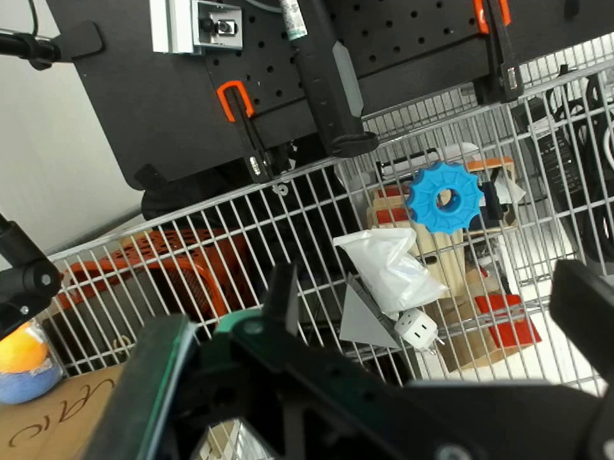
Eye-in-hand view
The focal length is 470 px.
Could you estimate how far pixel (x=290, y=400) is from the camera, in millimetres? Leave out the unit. 97
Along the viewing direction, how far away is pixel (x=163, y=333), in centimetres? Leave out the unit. 11.5
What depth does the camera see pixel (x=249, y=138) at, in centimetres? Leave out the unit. 53.9
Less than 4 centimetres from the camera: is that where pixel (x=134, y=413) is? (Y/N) N
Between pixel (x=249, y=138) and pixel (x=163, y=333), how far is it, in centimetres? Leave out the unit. 44.4
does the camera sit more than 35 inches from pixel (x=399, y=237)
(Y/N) N
